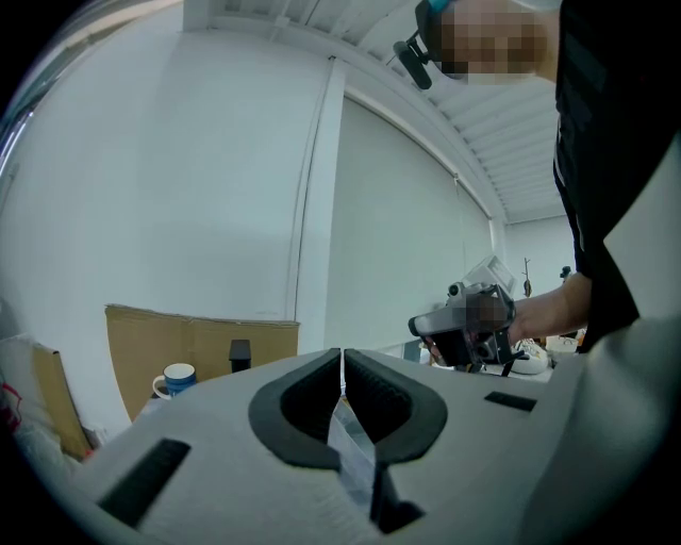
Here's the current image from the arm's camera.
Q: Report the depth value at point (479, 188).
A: Point (479, 188) sits about 208.1 cm away.
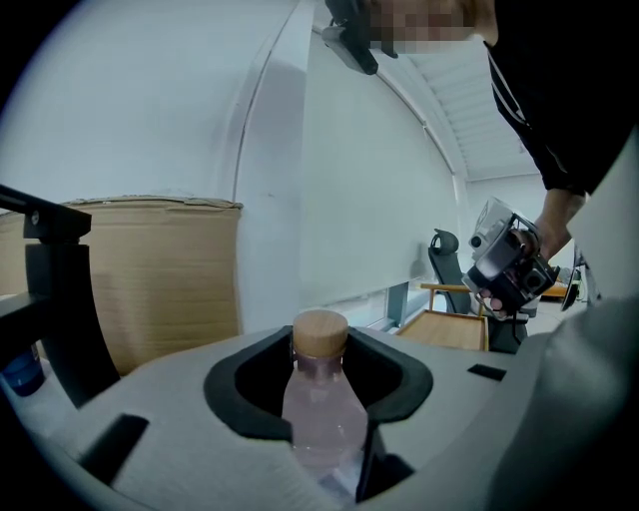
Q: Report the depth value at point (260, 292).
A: Point (260, 292) sits about 19.9 cm away.
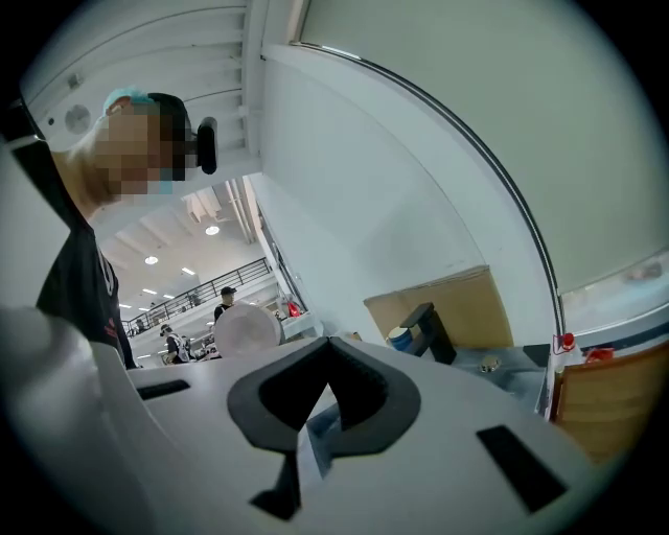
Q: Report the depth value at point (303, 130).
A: Point (303, 130) sits about 68.3 cm away.
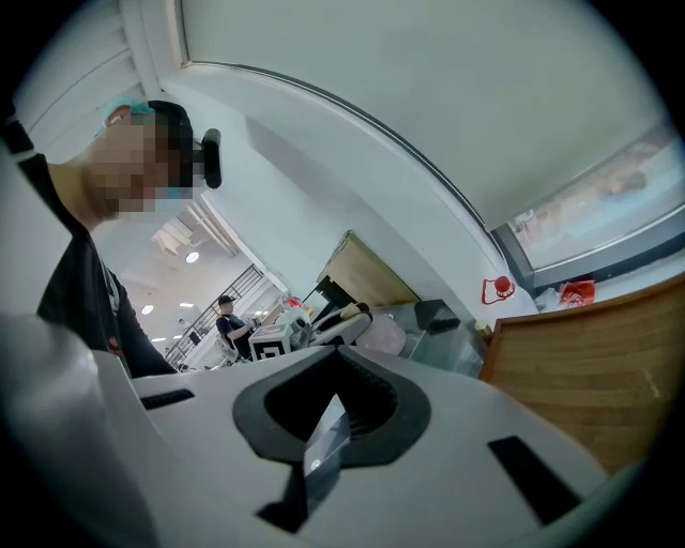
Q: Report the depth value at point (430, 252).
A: Point (430, 252) sits about 26.4 cm away.
